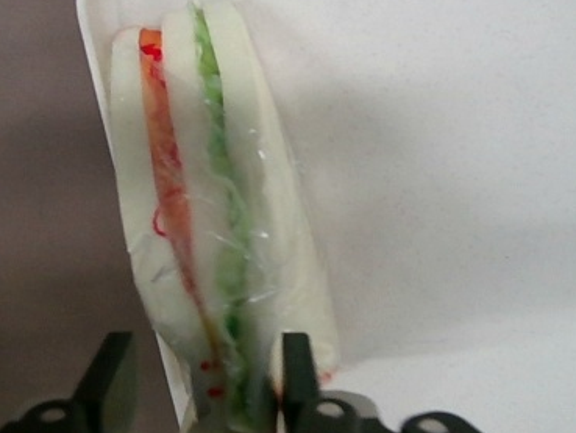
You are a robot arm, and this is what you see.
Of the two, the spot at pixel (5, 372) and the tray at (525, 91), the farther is the spot at pixel (5, 372).
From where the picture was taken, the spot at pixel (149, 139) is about 0.165 m away.
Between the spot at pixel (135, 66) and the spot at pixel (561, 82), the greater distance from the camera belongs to the spot at pixel (561, 82).
